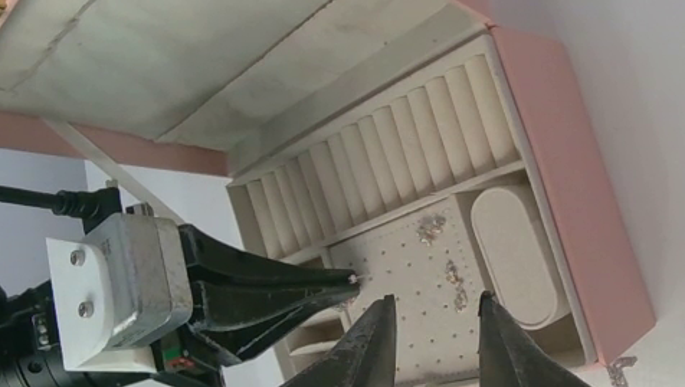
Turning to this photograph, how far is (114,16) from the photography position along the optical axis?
0.954 feet

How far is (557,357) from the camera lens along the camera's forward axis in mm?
284

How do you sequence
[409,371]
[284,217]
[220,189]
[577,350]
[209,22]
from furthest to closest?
[220,189], [284,217], [409,371], [209,22], [577,350]

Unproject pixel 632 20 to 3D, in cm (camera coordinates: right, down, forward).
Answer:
(15.7, -9.4, 32.2)

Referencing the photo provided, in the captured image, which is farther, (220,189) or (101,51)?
(220,189)

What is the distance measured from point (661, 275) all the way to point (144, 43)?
0.952ft

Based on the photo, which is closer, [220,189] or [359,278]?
[359,278]

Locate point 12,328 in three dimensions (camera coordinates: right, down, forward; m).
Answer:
(-0.145, 0.061, 0.297)

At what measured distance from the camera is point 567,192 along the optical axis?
0.967ft

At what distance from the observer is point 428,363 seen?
345 millimetres

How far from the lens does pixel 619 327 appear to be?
28.8 cm

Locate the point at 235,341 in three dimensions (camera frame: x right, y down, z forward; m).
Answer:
(-0.056, 0.080, 0.343)

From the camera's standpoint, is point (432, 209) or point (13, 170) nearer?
point (432, 209)

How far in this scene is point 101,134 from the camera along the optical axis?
1.296 feet

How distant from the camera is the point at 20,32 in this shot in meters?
0.293

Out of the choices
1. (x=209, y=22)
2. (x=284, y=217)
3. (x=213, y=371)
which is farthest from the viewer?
(x=284, y=217)

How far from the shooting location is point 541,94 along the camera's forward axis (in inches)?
12.15

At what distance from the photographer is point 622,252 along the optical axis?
0.316 meters

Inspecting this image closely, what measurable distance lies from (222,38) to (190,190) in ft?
1.103

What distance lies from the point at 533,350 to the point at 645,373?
0.276 metres

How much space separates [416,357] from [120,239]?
0.605ft

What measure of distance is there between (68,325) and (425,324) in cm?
18.0

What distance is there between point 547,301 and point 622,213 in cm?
9.1
